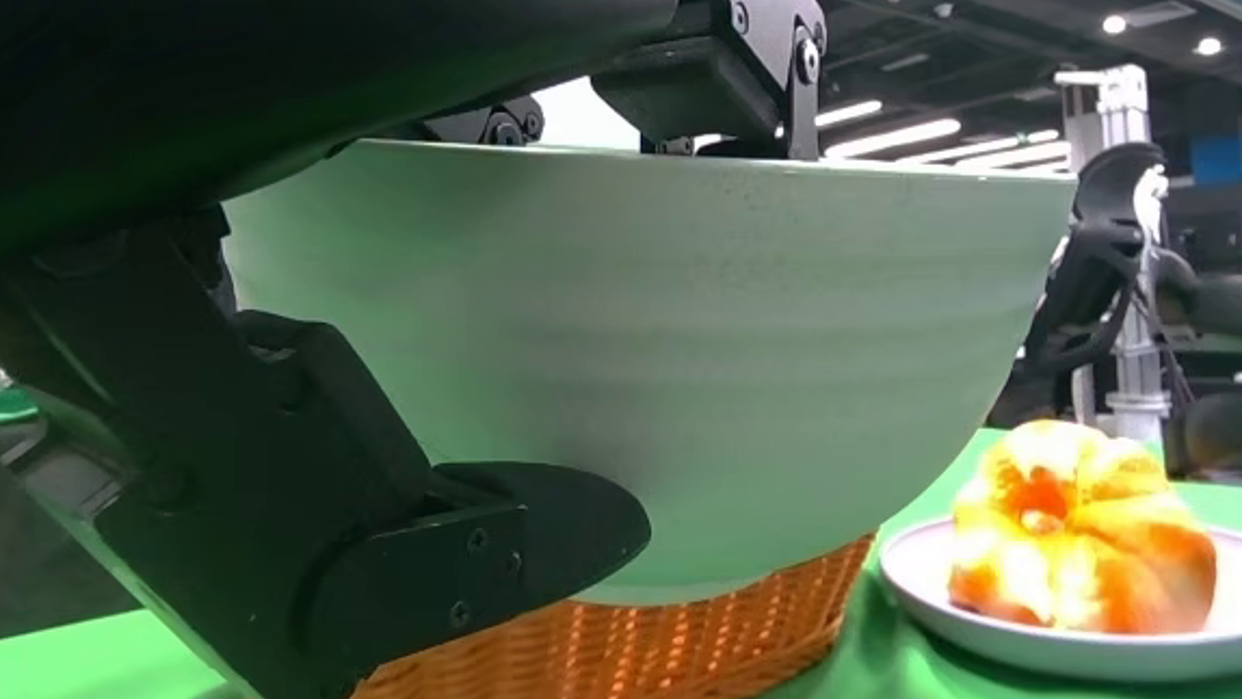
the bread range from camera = 35.7 cm
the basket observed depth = 28.2 cm
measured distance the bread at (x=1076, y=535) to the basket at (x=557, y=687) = 22.3 cm
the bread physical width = 10.4 cm
